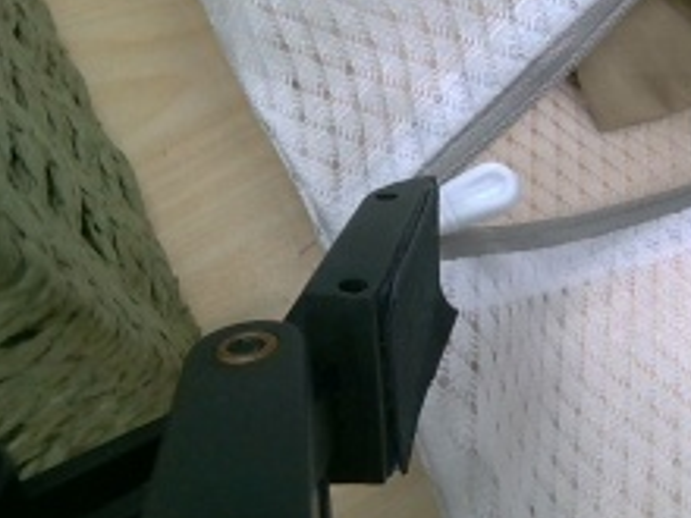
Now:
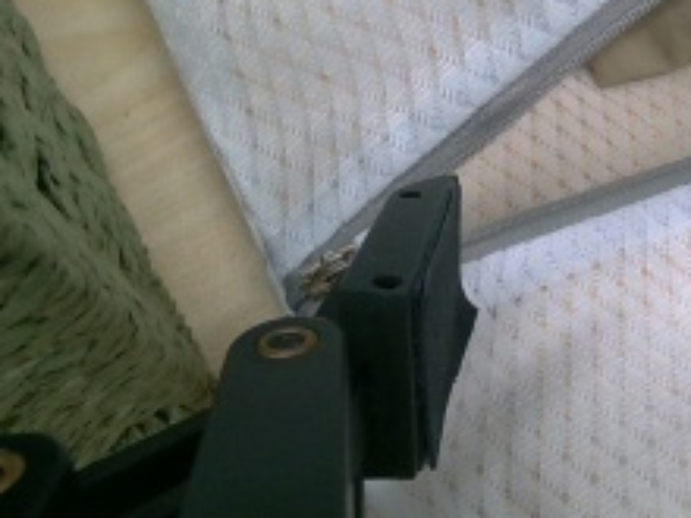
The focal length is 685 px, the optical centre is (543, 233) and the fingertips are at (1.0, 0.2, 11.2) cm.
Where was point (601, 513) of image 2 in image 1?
out of view
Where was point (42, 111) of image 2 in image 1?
[89, 159]
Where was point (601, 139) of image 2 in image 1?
[598, 182]
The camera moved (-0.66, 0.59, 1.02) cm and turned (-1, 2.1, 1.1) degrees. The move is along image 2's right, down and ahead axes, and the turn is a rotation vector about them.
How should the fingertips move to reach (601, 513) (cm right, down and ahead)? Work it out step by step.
Same point in image 1: out of view, so can't triangulate
Estimated depth: about 13.1 cm
Right of the camera = (x - centre x) * depth / focal length = (601 - 543) * 13.1 / 685 = 1.1 cm
Down from the camera = (y - centre y) * depth / focal length = (513 - 233) * 13.1 / 685 = 5.4 cm
From the fingertips = (right, down, depth) - fingertips = (1.1, 5.4, 13.1) - (1.0, 0.2, 11.2) = (0.1, 5.2, 1.9) cm
Would the fingertips close on that exact spot? no
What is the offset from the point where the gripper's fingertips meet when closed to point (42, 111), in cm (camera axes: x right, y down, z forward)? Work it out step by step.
Same point in image 1: (89, 159)
Lens distortion: small
With the camera's turn undone = (89, 159) rotated by (1, -2.1, -1.1) degrees = (49, 154)
Disparity in y = 154 - 111 = 43 px
Pixels from centre = 154 - 233 = -79 px
Depth = (focal length * move down - pixels from centre * move ahead) / disparity = (685 * 0.59 - (-79) * 1.02) / 43 = (404.15 - (-80.58)) / 43 = 484.73 / 43 = 11.3 cm
Right of the camera = (x - centre x) * depth / focal length = (42 - 543) * 11.3 / 685 = -8.3 cm
Down from the camera = (y - centre y) * depth / focal length = (111 - 233) * 11.3 / 685 = -2.0 cm
From the fingertips = (right, down, depth) - fingertips = (-8.3, -2.0, 11.3) - (1.0, 0.2, 11.2) = (-9.3, -2.2, 0.1) cm
Would the fingertips close on that exact spot? no
